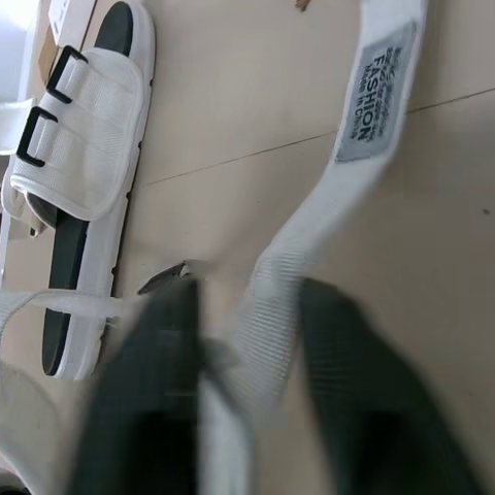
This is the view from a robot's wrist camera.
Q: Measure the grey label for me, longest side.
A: In the real world, the longest dimension of the grey label is about 39 mm.
